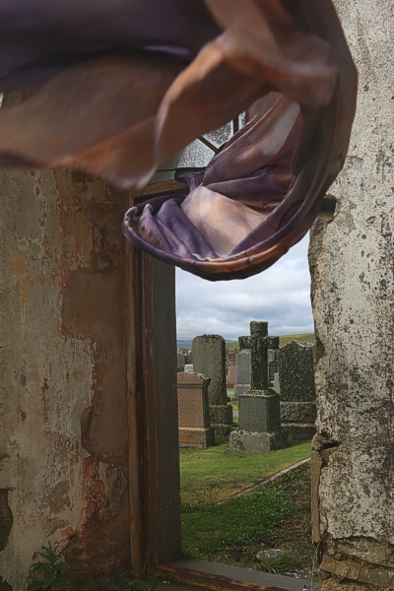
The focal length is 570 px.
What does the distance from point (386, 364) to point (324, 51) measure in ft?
6.24

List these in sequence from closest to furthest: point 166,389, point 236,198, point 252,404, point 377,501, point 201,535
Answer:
1. point 236,198
2. point 377,501
3. point 166,389
4. point 201,535
5. point 252,404

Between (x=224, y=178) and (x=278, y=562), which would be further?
(x=278, y=562)

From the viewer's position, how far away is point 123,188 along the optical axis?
0.77m

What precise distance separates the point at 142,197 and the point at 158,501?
6.35 feet

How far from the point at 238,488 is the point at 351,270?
4512 mm

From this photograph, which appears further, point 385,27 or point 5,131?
point 385,27

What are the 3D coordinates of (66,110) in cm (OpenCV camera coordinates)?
(-18, -26, 79)

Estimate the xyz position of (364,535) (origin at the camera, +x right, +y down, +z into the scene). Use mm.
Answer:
(677, 967, 2307)

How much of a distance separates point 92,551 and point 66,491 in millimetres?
398

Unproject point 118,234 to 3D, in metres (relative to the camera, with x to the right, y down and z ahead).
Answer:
(-0.50, -0.39, 3.64)

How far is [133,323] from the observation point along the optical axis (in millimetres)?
3631

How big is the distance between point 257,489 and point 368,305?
436 centimetres

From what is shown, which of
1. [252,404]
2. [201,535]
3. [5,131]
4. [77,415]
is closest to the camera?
[5,131]

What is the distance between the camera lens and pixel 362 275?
2.43m

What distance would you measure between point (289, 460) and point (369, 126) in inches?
235

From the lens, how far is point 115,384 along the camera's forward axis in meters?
3.52

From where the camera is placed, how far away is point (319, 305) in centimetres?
252

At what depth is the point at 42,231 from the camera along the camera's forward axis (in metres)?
3.18

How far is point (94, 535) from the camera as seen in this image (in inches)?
129

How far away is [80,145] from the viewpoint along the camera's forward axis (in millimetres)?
778

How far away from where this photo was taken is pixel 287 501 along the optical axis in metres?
5.66
